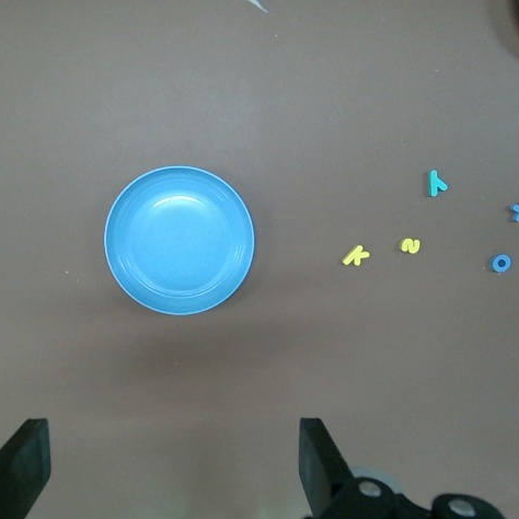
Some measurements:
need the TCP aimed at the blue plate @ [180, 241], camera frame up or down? Up.
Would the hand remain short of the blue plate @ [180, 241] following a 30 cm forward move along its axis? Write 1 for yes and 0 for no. 1
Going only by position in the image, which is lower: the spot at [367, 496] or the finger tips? The spot at [367, 496].
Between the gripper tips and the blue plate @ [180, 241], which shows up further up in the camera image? The blue plate @ [180, 241].
